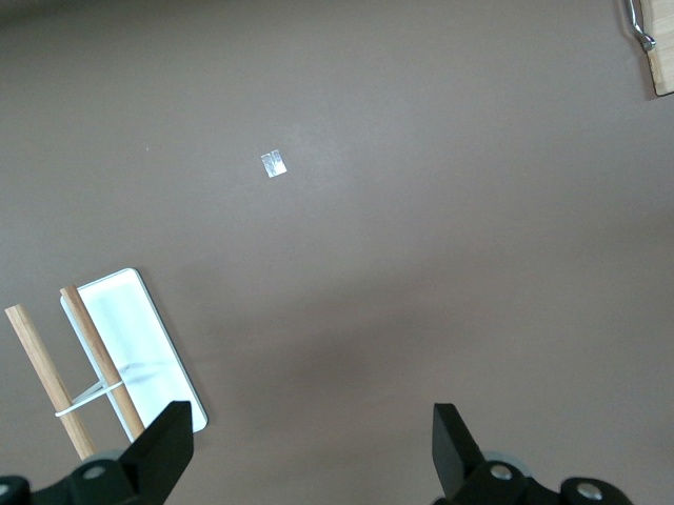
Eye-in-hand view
tool-frame up/down offset to the small white scrap:
Up 15.5 cm
range to the small white scrap:
52.7 cm
lateral correction for the small white scrap:
Left
